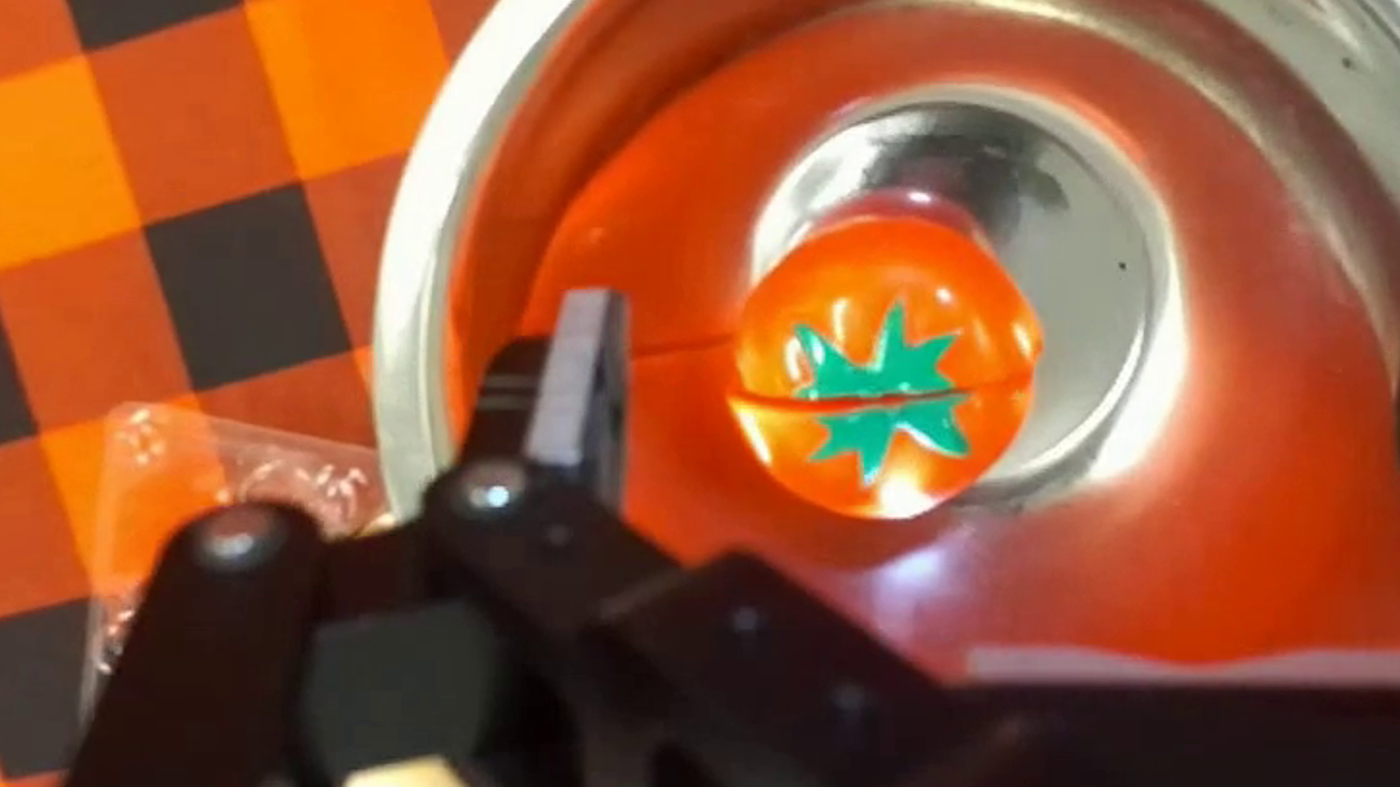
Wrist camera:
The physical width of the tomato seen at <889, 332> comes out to 0.06 m.
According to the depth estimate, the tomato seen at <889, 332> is 0.27 m from the camera.
